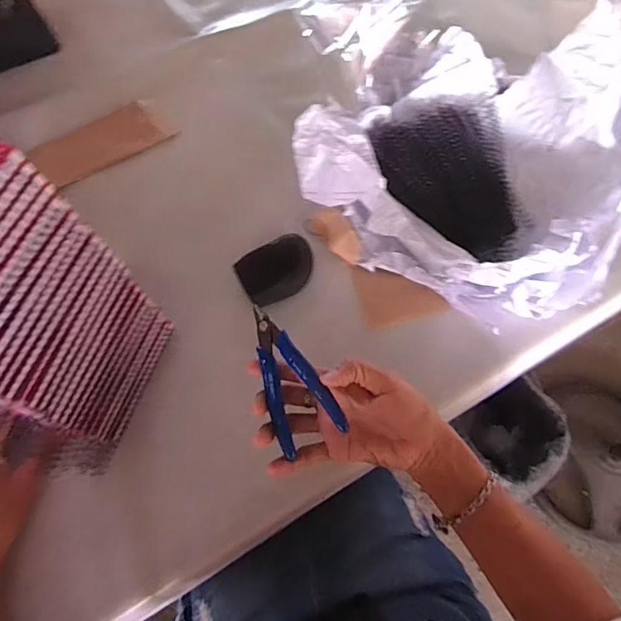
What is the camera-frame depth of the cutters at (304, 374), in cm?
39.8
